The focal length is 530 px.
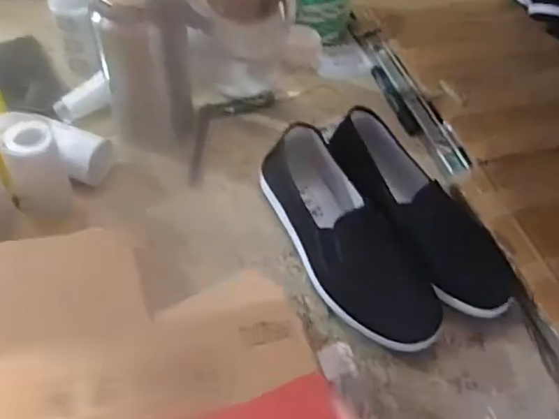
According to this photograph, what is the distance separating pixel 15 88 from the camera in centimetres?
109.4

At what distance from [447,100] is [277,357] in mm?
473

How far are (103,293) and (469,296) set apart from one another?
0.373 meters

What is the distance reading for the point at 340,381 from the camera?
0.526m

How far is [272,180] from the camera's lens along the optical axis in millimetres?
598

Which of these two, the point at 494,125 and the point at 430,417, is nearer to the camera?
the point at 430,417

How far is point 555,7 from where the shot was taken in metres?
0.814

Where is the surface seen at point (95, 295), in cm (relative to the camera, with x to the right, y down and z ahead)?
(-18.2, 8.5, 53.0)

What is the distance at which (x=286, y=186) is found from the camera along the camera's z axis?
579 millimetres

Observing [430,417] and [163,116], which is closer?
[430,417]

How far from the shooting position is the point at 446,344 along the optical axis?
557 mm

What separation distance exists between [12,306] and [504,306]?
1.579 feet

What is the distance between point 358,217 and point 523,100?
14.88 inches

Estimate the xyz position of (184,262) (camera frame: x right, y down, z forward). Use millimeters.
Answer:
(-102, 57, 574)

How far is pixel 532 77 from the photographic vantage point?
77.7 centimetres

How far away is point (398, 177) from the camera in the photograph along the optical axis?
23.11 inches

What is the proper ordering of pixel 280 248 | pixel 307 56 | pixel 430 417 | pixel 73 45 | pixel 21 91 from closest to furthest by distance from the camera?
pixel 430 417
pixel 280 248
pixel 73 45
pixel 307 56
pixel 21 91

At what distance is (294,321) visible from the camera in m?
0.451

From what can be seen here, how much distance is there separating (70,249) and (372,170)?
12.73 inches

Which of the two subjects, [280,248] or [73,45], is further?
[73,45]

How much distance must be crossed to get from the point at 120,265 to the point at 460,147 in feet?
1.453

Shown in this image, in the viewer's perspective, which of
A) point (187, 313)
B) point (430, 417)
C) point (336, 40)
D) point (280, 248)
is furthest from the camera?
point (336, 40)

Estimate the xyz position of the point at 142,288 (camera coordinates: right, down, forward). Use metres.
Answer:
(-0.140, 0.081, 0.547)
